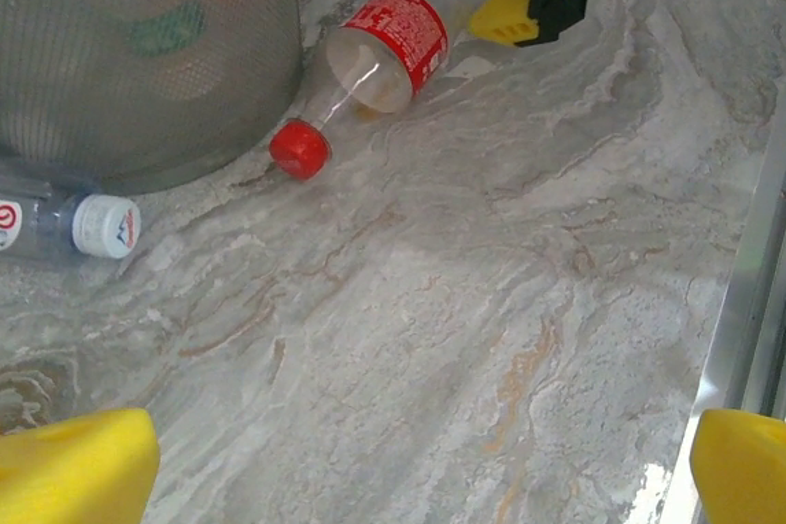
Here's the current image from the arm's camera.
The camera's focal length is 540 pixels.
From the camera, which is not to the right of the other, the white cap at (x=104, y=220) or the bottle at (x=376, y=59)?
the white cap
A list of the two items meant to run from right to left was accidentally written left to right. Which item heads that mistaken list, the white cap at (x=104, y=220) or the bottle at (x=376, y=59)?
the white cap
